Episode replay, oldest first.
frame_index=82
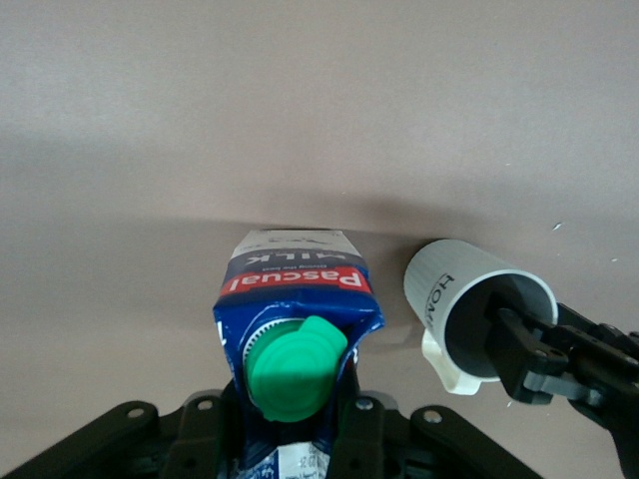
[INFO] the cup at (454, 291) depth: 249 mm
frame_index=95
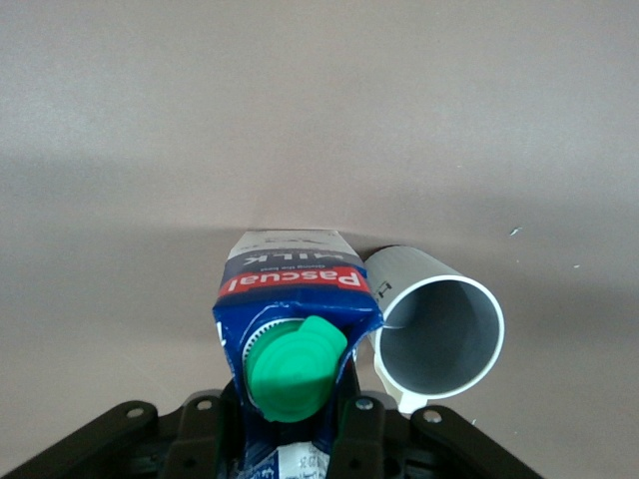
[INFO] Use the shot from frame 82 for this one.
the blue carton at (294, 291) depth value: 137 mm
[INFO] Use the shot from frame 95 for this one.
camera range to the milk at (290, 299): 130 mm
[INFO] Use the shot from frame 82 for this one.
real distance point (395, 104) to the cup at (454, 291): 154 mm
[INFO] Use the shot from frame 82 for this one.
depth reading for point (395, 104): 304 mm
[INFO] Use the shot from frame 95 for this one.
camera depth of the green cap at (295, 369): 121 mm
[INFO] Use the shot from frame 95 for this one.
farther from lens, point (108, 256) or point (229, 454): point (108, 256)
